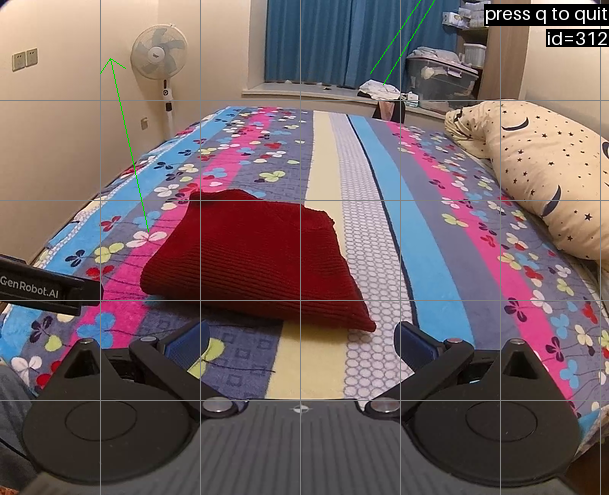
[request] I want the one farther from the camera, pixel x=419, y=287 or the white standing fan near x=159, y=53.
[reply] white standing fan near x=159, y=53
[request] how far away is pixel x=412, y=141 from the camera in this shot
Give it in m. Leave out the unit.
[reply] 1.31
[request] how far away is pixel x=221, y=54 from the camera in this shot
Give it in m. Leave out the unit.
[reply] 1.74
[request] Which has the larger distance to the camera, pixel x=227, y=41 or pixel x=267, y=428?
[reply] pixel x=227, y=41
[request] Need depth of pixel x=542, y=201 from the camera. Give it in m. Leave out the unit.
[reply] 0.67
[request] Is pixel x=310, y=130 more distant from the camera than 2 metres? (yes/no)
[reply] No.
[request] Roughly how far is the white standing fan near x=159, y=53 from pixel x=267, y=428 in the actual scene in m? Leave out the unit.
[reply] 2.22
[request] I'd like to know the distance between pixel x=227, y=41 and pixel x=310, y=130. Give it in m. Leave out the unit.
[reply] 1.28
